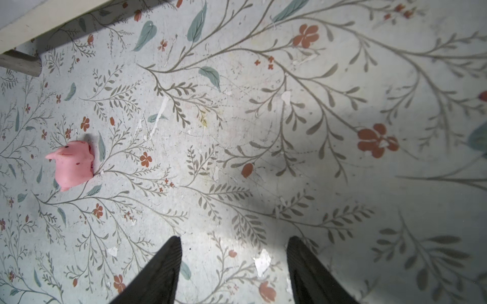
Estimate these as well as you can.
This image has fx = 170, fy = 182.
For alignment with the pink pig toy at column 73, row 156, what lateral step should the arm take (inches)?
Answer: 6.4 to the left
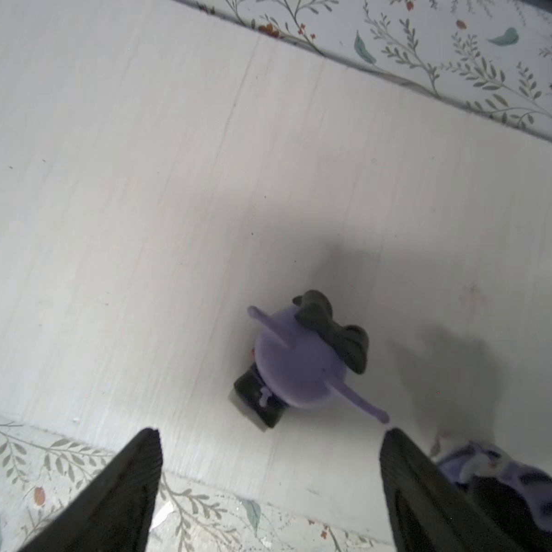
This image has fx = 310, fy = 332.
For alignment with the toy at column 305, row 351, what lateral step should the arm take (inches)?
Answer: 0.5 to the right
